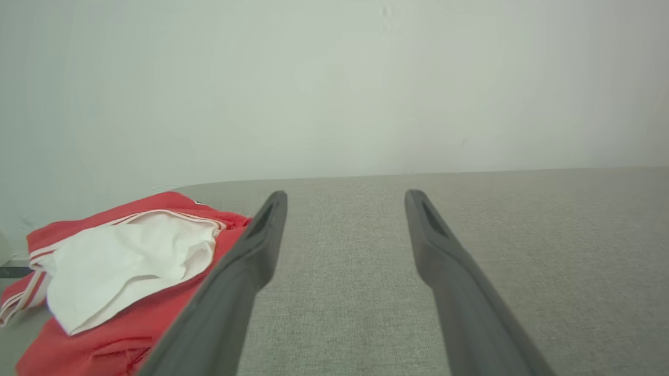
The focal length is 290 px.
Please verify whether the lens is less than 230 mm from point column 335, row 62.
No
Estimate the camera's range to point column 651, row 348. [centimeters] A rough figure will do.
18 cm
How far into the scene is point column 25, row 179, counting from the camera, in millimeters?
631 mm
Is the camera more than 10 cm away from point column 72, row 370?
Yes
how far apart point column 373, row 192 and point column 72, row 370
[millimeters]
333 mm
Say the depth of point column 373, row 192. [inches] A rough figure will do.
16 in
